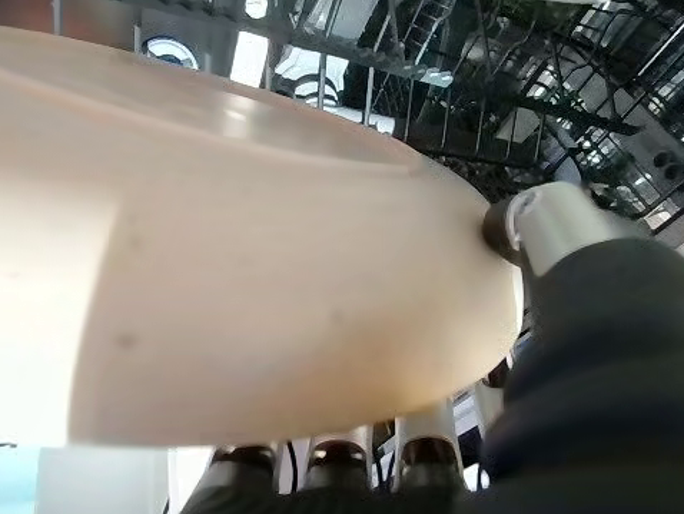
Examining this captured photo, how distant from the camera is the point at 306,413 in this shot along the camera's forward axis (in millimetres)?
82

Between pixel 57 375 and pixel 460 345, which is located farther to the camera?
pixel 460 345

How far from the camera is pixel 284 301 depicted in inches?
3.16

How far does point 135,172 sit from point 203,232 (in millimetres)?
15

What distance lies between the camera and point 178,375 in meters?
0.074

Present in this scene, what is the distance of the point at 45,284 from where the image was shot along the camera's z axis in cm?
7.1

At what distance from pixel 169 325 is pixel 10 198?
31 millimetres

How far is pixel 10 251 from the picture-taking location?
0.071m

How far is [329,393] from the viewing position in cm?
8.3

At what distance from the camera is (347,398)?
0.084 meters

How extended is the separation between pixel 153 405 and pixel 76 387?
1.1 cm

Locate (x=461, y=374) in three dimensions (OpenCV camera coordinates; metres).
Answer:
(0.027, 0.026, 0.096)

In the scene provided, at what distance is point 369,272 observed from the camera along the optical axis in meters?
0.088

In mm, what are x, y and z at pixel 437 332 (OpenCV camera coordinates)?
(21, 16, 93)

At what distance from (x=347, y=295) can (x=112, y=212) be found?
4.2cm

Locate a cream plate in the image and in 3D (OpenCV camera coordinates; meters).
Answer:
(185, 292), at (-0.026, 0.006, 0.075)
